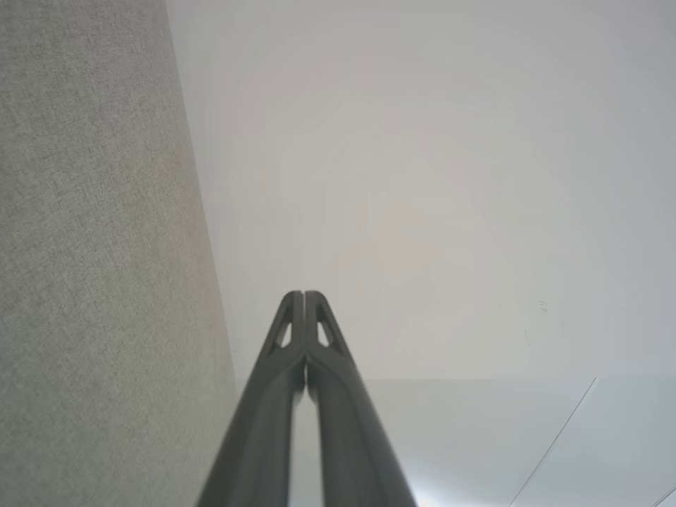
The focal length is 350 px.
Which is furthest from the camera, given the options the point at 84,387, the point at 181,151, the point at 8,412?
the point at 181,151

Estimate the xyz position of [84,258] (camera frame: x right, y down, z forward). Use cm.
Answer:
(-14.2, 0.3, 18.0)

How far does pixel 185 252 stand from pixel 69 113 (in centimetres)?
16.9

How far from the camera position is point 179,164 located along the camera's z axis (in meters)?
0.31

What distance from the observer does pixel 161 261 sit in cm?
26.7

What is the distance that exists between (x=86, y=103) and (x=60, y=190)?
0.06 meters

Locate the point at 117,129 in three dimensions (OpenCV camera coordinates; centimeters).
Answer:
(-14.3, -8.1, 20.8)

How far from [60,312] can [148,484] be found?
173 mm

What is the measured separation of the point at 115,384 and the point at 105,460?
0.05 m

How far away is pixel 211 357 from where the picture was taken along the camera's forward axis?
1.387 ft

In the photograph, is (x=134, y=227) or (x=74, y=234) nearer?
(x=74, y=234)

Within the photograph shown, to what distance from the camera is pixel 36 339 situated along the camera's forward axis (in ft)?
0.49

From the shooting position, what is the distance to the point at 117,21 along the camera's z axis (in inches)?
8.13

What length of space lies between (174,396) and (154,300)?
0.319ft

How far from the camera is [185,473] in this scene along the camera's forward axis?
0.32 metres

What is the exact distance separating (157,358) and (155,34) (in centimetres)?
26.7

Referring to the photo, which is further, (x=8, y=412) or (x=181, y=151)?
(x=181, y=151)

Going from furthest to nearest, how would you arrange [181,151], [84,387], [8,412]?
[181,151] → [84,387] → [8,412]

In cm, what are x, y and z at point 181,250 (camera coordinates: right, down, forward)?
(-14.4, -0.3, 30.6)

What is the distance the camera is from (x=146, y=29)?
0.25 meters

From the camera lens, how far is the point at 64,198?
0.538ft

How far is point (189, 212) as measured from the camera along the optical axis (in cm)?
32.8

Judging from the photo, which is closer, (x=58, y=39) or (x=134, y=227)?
(x=58, y=39)
